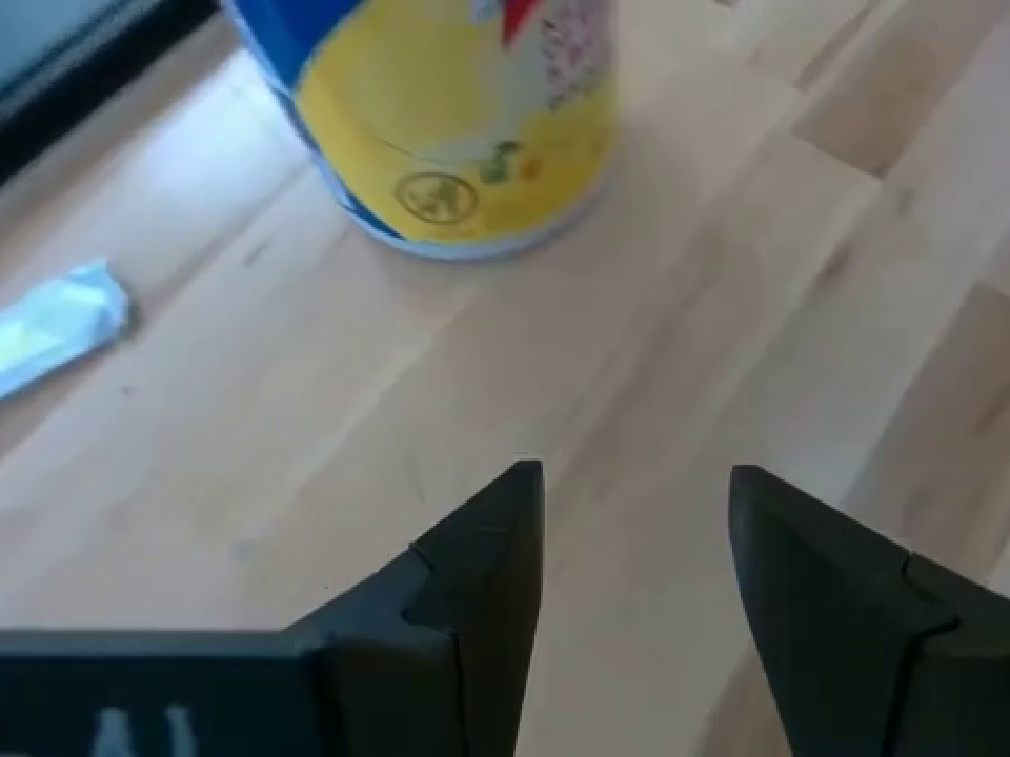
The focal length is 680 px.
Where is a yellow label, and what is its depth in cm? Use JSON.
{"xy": [457, 95], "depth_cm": 16.8}
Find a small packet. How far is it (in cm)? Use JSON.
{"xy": [72, 314], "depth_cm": 23.6}
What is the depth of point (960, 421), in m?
0.208
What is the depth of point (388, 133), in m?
0.178
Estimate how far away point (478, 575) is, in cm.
6.8
